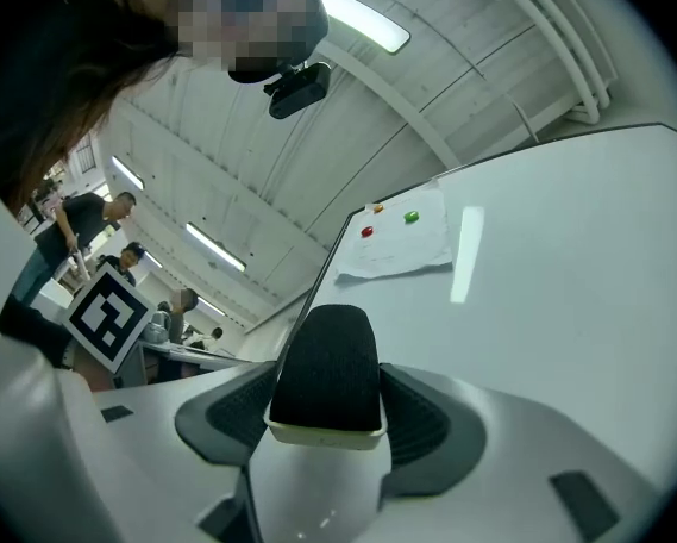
- camera to the surface at (343, 393) distance pls
- 0.08 meters
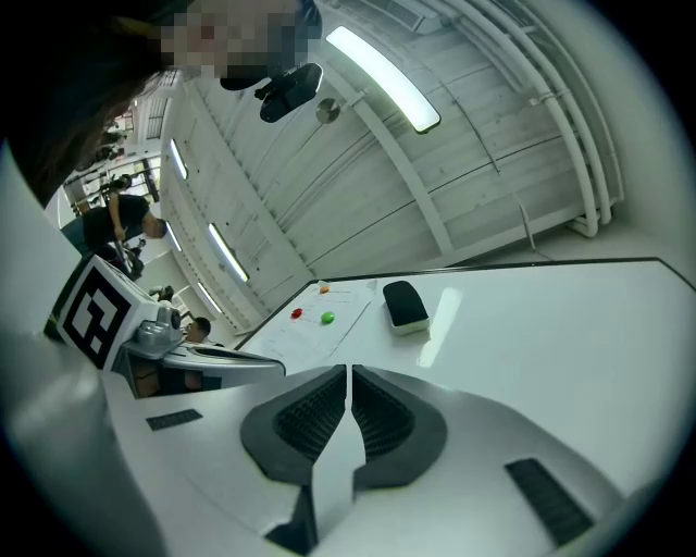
- camera to the surface at (352, 170) distance pls
- 1.38 meters
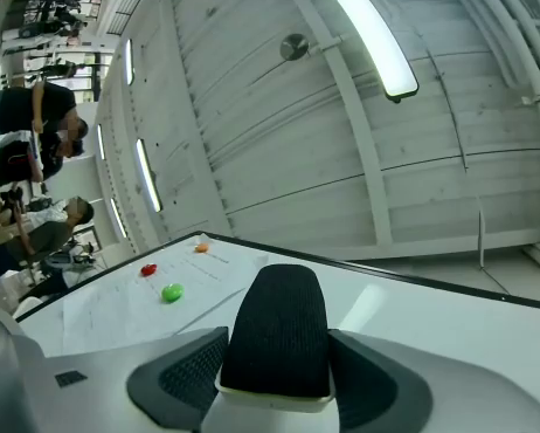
- camera to the surface at (239, 198) distance pls
- 2.03 meters
